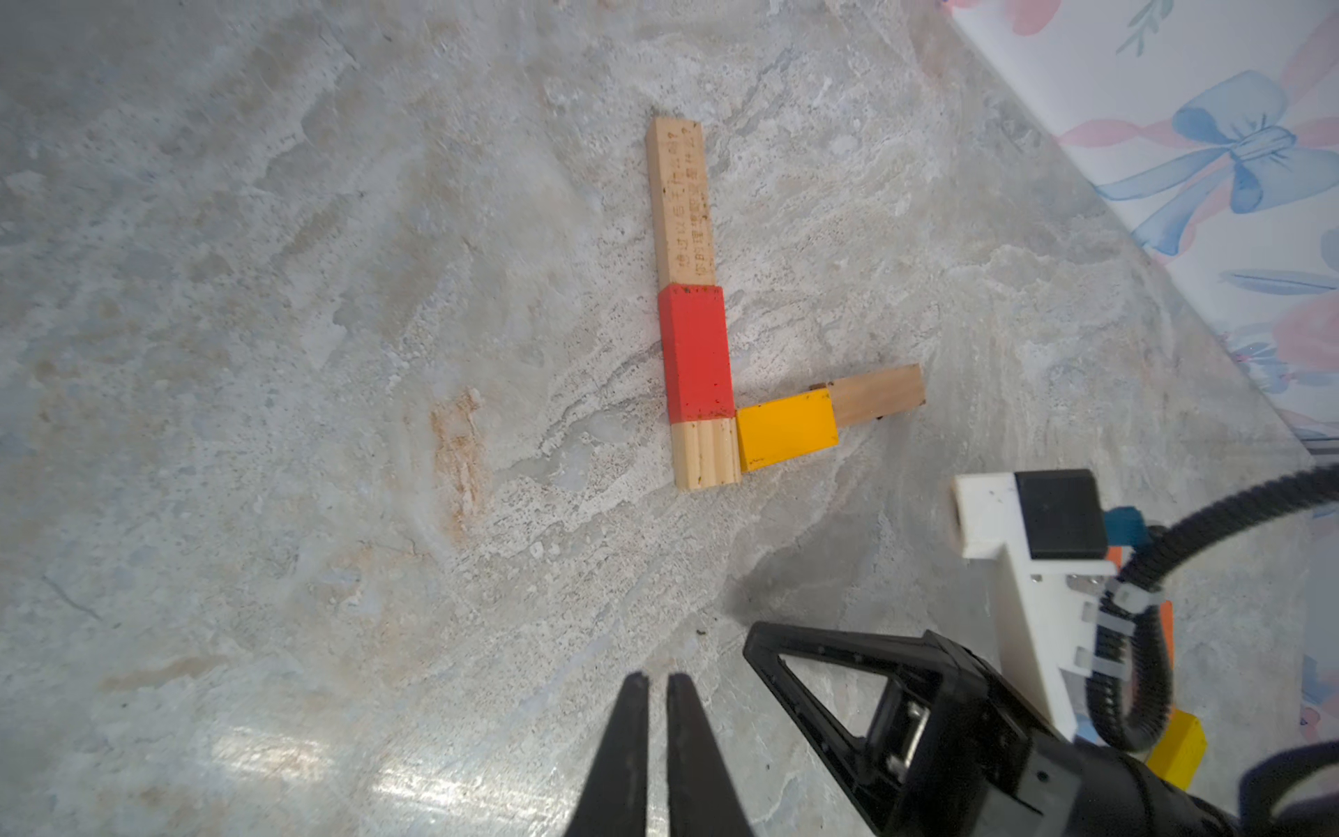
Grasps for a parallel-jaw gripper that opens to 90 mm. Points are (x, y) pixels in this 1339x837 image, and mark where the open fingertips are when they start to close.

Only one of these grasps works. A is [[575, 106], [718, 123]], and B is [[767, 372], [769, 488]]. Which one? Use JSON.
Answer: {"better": "B", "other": "slips"}

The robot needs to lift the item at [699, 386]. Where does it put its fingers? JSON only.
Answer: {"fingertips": [[813, 362], [842, 447]]}

